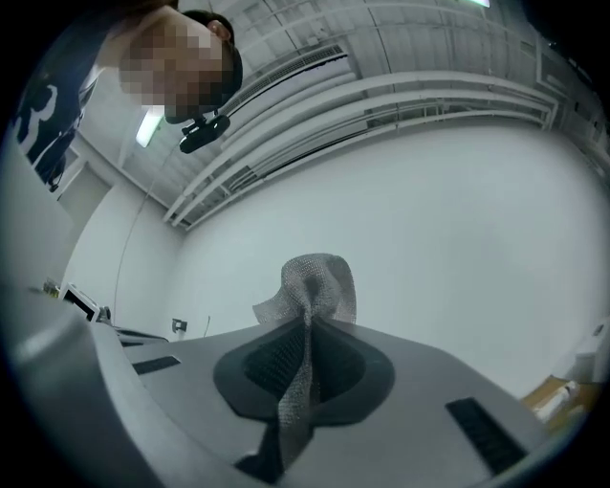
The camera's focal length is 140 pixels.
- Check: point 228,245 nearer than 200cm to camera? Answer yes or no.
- yes
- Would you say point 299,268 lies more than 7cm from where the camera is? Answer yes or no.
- yes
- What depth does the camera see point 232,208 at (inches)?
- approx. 71.4in
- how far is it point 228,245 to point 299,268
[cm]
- approx. 153.0cm
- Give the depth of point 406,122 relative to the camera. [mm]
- approx. 920mm
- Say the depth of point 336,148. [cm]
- approx. 122.5cm
